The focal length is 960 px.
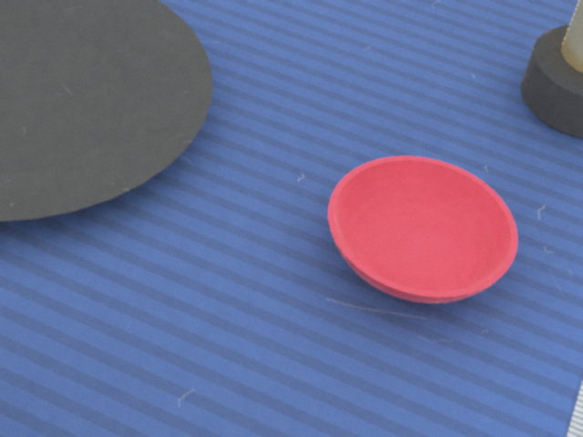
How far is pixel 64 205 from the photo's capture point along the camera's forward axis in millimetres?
445

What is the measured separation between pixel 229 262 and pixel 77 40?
181 millimetres

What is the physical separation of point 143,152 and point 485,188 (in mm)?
170

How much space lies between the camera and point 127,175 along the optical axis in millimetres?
464

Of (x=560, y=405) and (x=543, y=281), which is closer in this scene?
(x=560, y=405)

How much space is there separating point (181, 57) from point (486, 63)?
186mm

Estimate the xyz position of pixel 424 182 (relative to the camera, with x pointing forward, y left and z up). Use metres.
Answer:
(0.483, -0.067, 0.018)

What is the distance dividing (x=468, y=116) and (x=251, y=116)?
124mm

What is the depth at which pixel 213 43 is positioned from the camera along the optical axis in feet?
1.86

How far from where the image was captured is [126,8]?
22.00 inches

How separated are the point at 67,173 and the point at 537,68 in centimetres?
26.2

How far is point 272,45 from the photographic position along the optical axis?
0.57m

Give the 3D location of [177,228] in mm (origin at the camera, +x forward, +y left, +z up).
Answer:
(465, 55, -5)

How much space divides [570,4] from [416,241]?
0.26 metres

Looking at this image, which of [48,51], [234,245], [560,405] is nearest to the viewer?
[560,405]

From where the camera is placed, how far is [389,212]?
1.574 feet

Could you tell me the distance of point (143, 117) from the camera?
0.50 m

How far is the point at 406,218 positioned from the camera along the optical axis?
1.574 feet

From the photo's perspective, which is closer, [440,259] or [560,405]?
[560,405]

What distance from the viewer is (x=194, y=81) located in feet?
1.70

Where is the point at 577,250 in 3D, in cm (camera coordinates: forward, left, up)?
(48.2, -14.3, -1.6)

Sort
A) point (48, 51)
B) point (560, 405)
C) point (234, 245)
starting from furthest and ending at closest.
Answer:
point (48, 51) > point (234, 245) > point (560, 405)
